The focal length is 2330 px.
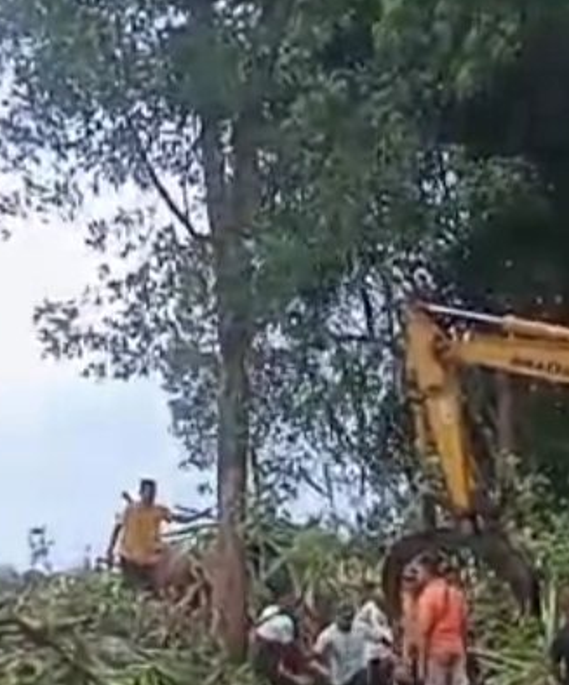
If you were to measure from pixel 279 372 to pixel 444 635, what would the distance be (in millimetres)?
4947

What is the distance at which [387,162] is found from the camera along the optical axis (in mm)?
14419

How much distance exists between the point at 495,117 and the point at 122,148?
534 cm

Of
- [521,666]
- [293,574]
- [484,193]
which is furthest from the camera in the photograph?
[484,193]

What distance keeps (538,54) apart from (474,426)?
3.86m

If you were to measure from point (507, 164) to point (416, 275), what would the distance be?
1.11 meters

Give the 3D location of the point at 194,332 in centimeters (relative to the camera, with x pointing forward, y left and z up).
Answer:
(1365, 53, 6)

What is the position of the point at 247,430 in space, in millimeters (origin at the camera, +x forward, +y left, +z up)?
(14124, 221, -532)

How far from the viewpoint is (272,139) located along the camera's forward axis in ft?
43.9

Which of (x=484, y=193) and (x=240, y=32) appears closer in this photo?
(x=240, y=32)

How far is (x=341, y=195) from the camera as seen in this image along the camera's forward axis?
45.2ft

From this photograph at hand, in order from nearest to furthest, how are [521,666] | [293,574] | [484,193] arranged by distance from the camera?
[521,666] < [293,574] < [484,193]

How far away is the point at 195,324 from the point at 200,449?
7.66 feet

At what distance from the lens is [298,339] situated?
610 inches

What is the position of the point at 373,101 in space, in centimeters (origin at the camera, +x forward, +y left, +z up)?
(1471, -55, 150)

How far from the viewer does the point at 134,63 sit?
13.2 meters

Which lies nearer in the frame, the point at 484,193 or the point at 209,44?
the point at 209,44

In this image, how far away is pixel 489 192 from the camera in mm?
17333

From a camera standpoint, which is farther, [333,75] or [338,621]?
[333,75]

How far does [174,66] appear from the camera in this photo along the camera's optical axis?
43.3ft

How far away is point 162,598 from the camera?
44.7 feet

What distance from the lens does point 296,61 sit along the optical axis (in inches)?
545

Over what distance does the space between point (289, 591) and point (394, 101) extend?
3.66 metres
